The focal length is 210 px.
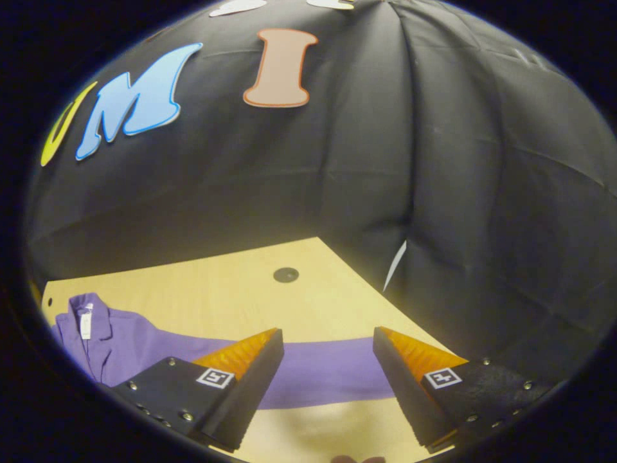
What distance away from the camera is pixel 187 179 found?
0.40 meters

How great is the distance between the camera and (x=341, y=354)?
9.14 inches

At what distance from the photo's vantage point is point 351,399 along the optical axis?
0.528 ft

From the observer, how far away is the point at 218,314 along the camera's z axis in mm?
303

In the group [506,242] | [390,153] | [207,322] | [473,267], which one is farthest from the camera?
[390,153]

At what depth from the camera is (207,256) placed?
1.647 ft

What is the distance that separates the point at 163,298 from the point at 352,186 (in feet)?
1.78

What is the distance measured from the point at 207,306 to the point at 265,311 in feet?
0.36

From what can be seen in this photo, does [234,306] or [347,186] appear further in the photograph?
[347,186]

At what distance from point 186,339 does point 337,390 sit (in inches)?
9.11

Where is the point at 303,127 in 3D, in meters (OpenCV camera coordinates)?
(-0.018, -0.286, 0.454)

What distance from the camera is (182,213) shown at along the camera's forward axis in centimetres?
43.2

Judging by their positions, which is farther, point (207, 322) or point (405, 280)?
point (405, 280)

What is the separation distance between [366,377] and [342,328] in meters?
0.10

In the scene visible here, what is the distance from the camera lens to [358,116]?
474 millimetres

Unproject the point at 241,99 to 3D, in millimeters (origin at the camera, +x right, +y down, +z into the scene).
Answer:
(-153, -332, 363)

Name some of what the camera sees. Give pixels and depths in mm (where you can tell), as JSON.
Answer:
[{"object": "black cloth wall", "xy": [434, 193], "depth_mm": 483}, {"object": "shirt", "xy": [113, 344]}]

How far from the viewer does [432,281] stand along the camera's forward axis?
509mm
